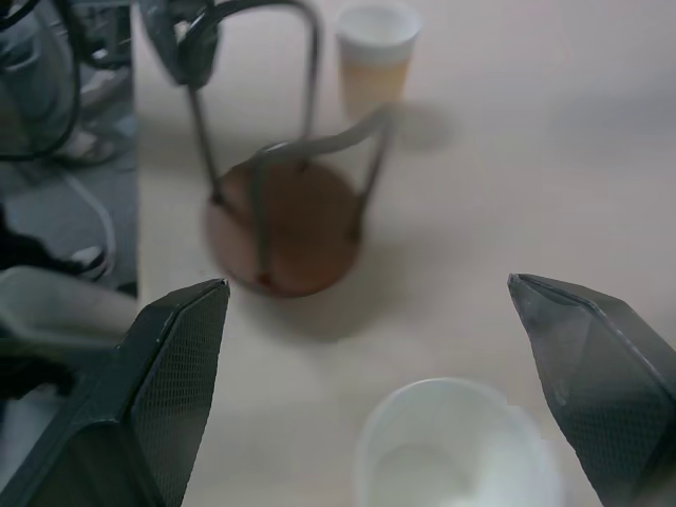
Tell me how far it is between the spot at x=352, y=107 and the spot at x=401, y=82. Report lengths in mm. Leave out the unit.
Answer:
51
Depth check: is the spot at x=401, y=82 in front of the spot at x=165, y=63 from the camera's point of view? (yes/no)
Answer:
no
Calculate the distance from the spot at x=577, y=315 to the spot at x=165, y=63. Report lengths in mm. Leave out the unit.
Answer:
207
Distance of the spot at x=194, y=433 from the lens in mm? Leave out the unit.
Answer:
76
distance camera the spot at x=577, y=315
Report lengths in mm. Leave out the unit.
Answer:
76
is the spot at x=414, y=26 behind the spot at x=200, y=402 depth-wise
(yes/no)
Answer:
yes
